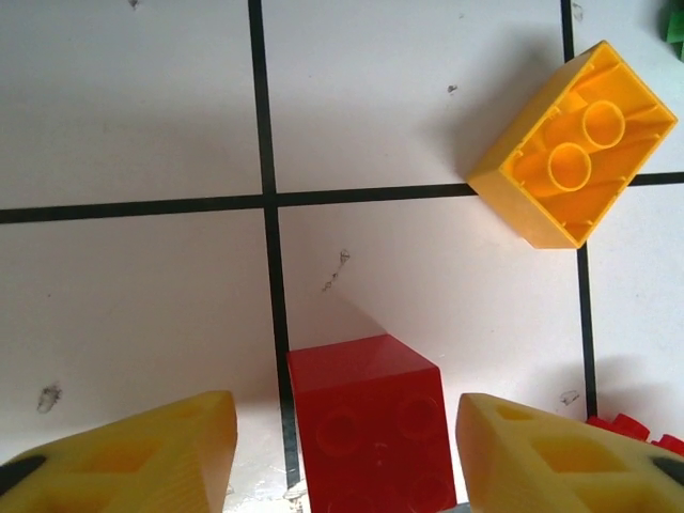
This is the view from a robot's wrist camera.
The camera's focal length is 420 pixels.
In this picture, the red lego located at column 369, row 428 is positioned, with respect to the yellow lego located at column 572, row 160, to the left.
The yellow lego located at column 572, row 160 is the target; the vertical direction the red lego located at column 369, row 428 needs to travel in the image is up.
